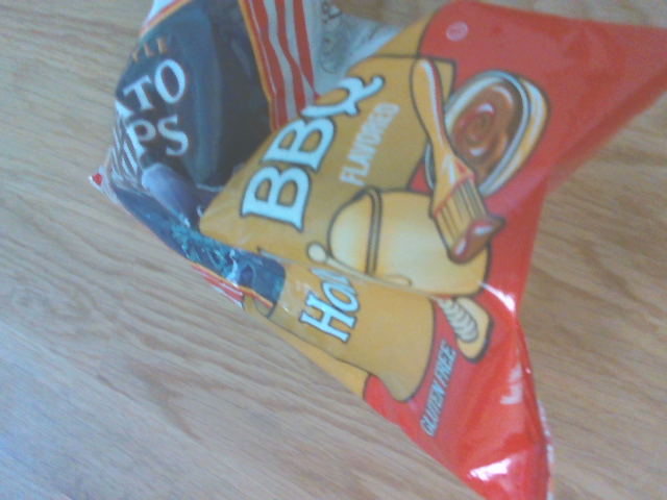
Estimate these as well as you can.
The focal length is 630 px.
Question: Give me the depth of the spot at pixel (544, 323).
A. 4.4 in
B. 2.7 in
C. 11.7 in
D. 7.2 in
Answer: D

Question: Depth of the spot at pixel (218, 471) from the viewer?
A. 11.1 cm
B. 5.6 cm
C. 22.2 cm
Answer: C

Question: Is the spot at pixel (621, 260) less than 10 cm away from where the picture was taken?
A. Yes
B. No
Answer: B

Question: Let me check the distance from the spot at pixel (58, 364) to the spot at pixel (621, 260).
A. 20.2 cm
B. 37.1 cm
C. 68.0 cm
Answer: A

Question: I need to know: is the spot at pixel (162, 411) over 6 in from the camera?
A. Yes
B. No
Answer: A

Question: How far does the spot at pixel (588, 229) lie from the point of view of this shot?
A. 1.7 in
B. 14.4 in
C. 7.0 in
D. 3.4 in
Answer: C

